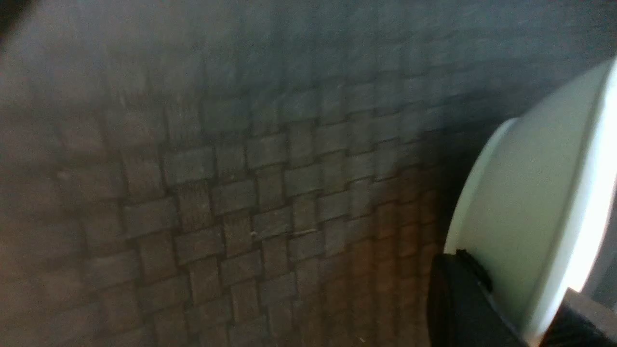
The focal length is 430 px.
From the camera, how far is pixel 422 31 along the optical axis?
0.450 feet

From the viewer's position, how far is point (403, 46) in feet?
0.441

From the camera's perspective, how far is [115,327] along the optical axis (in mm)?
109

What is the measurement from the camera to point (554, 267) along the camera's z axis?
0.290ft

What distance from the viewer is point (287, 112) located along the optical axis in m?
0.119

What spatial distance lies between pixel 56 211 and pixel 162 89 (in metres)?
0.035

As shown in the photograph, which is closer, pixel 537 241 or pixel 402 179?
pixel 537 241

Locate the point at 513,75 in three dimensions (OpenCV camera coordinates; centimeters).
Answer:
(7.7, -3.9, 16.6)

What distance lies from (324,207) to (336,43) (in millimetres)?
49

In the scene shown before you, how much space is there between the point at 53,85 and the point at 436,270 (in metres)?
0.100

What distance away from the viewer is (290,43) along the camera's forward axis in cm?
11.4

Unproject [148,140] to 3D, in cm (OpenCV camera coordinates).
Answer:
(-3.7, -0.9, 10.1)

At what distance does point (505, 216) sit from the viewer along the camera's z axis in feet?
0.342

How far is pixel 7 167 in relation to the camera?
0.288ft

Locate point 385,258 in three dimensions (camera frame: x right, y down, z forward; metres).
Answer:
(0.026, 0.028, 0.152)

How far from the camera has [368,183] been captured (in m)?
0.140

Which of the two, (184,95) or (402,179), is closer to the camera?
(184,95)

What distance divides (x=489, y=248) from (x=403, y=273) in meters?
0.056

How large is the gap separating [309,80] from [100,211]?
62 mm

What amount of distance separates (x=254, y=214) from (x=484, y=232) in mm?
61

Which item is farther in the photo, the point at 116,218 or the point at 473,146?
the point at 473,146
